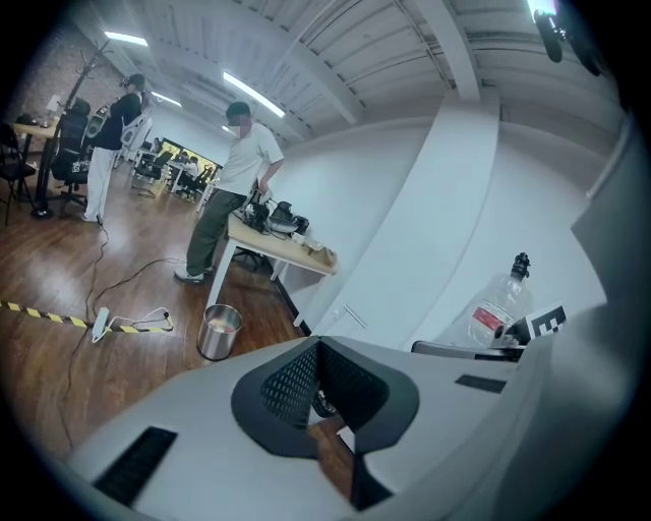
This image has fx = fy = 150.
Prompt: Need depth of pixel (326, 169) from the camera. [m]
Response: 2.27 m

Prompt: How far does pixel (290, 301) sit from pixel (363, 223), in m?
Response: 1.27 m

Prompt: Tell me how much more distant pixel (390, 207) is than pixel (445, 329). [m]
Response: 0.53 m

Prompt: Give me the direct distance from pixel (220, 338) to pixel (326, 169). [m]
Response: 2.50 m

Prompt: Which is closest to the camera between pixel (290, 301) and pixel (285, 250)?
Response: pixel (285, 250)

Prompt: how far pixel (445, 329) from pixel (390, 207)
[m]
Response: 1.05 m

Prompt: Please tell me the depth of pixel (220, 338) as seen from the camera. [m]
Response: 0.73 m

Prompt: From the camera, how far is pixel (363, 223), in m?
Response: 1.44 m

